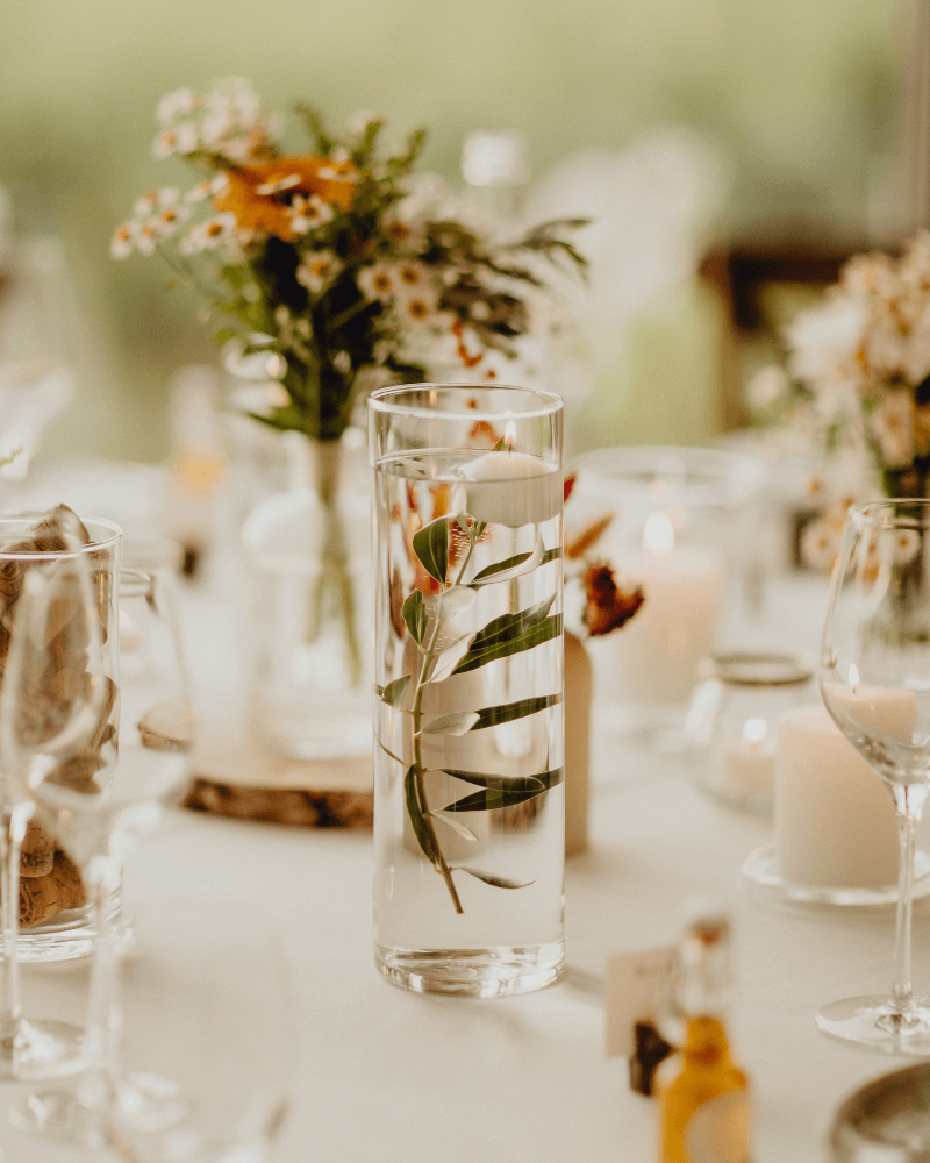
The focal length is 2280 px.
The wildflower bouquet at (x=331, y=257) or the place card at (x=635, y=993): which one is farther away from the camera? The wildflower bouquet
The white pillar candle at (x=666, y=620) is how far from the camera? Approximately 123.2 cm
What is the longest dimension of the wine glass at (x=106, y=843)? Approximately 19.6 cm
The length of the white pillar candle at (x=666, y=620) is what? Approximately 10.0 cm
